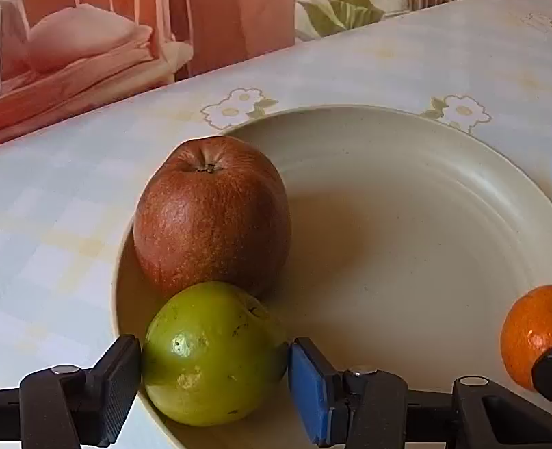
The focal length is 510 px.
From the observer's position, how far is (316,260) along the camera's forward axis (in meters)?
0.224

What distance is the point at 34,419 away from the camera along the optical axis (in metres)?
0.076

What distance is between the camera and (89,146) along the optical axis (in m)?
0.285

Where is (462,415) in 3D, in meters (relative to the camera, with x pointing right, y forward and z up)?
(0.035, 0.085, -0.034)

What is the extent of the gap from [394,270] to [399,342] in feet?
0.115

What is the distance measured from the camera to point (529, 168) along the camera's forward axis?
0.887ft

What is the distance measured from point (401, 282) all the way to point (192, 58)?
0.307 metres

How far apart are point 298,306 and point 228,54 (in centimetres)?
31.9

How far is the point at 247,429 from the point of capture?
0.555ft

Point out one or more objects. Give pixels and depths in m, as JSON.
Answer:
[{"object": "green fruit", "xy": [214, 363], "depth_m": 0.140}]

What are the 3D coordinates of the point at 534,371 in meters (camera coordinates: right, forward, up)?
(0.084, 0.144, -0.046)

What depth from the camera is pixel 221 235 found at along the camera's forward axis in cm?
17.9

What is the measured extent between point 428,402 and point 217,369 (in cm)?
6.5

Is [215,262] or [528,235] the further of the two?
[528,235]

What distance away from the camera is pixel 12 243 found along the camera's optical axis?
0.236 metres

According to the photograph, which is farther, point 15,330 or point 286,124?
point 286,124

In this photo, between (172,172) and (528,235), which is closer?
(172,172)

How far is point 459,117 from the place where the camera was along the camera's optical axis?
0.300 meters
